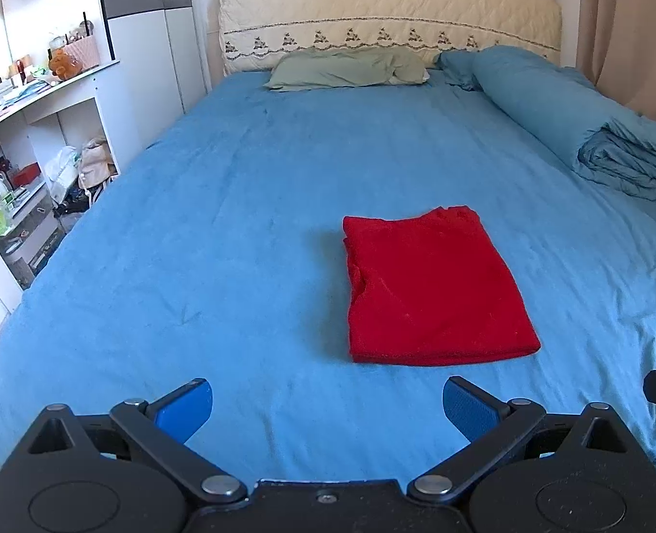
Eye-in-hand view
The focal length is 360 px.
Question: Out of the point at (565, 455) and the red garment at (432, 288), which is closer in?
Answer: the point at (565, 455)

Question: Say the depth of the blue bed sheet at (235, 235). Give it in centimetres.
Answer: 57.6 centimetres

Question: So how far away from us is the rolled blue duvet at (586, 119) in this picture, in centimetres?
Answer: 65.2 centimetres

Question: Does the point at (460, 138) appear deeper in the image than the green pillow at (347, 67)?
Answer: no

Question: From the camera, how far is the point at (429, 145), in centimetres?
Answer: 83.5 centimetres

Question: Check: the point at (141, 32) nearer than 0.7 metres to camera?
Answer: no

